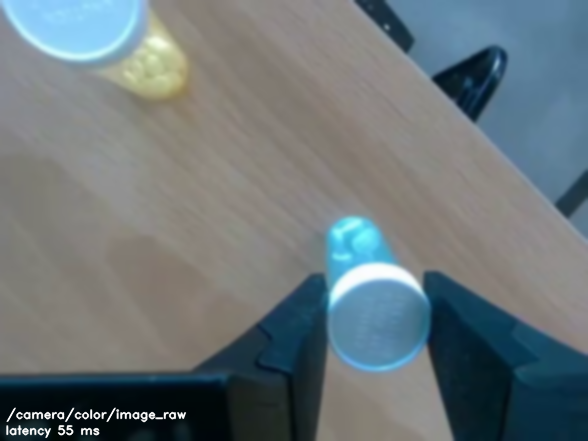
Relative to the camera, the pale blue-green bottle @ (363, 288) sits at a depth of 9 centimetres.
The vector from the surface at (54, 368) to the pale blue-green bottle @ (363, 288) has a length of 13 centimetres.
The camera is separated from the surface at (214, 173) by 16 centimetres.
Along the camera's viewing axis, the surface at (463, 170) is 16 centimetres out.
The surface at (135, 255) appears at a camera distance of 16 centimetres.
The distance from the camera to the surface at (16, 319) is 16 centimetres.
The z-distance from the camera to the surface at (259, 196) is 16 centimetres.
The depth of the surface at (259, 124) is 16 centimetres.
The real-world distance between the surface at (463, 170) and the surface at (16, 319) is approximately 18 centimetres.
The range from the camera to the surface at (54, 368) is 16 centimetres.
